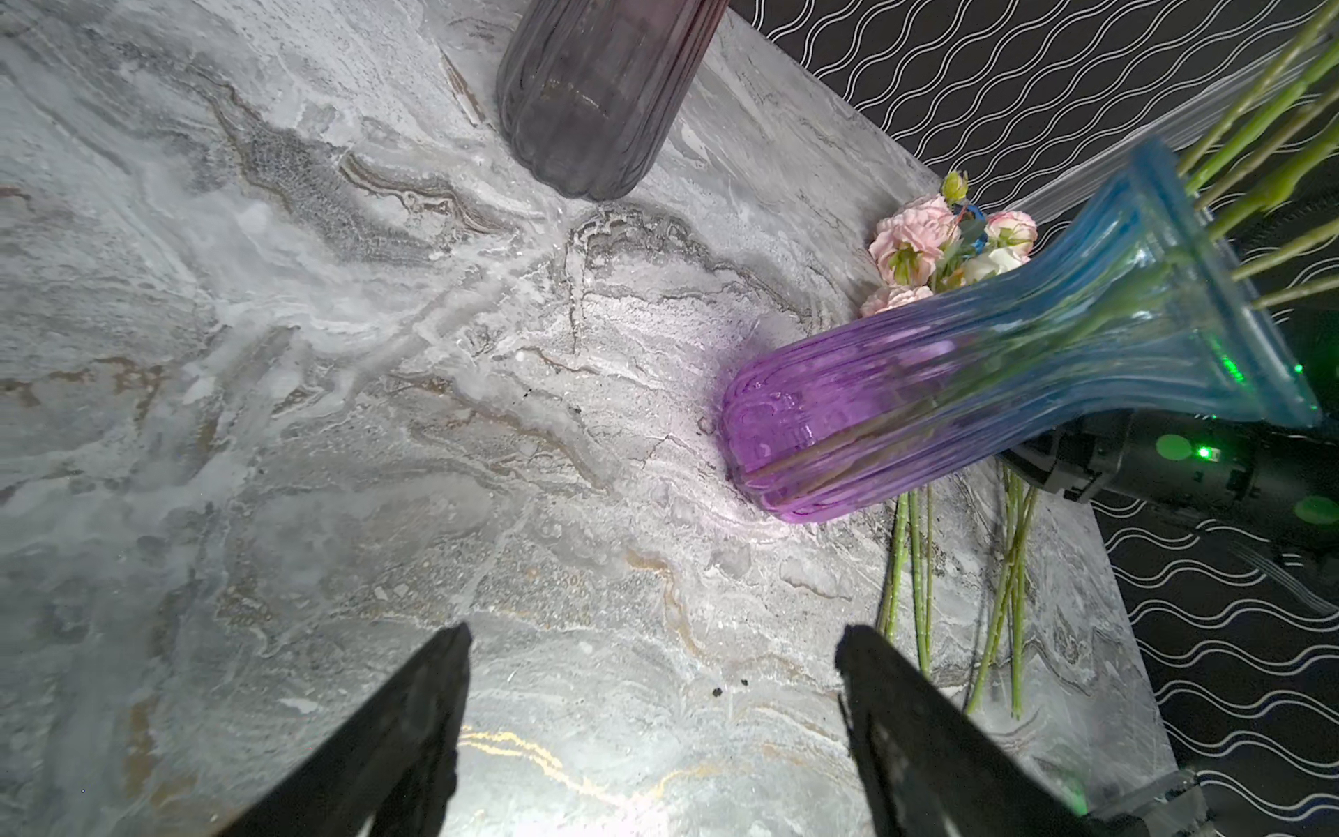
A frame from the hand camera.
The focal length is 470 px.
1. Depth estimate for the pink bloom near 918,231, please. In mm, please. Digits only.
476
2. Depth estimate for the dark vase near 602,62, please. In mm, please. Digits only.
235
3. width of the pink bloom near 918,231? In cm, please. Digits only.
6.6
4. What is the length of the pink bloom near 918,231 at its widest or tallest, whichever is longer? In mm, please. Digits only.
102
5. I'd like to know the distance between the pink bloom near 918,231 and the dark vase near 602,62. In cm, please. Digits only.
37.8
